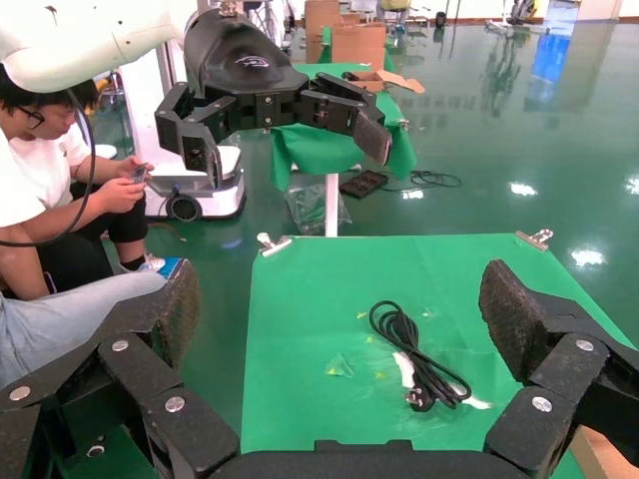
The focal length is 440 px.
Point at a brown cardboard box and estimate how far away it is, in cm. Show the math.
Pixel: (357, 39)
Endpoints: (333, 45), (385, 47)
Apparent span = √((385 − 333)² + (47 − 45)²) = 52 px
Actual span ≈ 31.7 cm
Distance = focal length × actual span ÷ apparent span = 440 × 31.7 ÷ 52 = 268.2 cm
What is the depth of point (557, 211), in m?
2.407
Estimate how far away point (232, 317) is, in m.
1.871
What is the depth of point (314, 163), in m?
1.926
